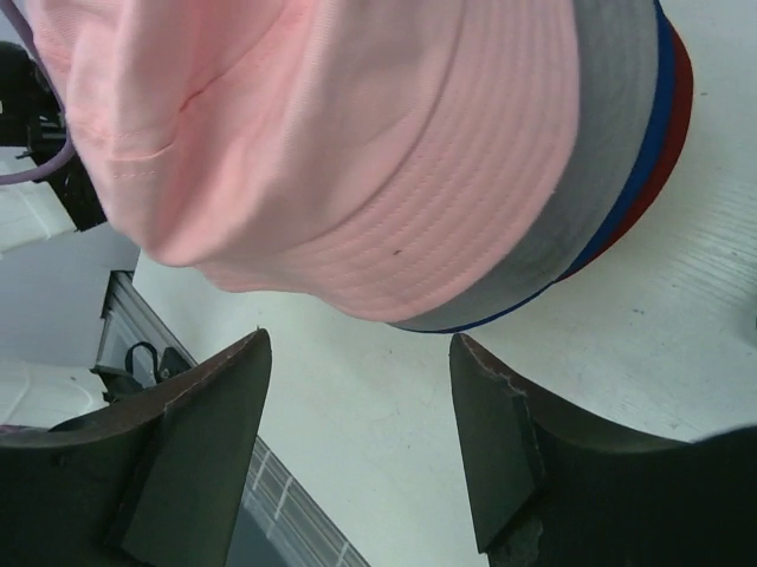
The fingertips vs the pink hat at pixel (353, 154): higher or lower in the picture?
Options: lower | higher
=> lower
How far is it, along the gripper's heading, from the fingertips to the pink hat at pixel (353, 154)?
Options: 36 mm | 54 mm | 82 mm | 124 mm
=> 54 mm
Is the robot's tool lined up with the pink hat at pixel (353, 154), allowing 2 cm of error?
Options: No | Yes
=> No
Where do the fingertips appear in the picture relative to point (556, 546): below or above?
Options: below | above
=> above
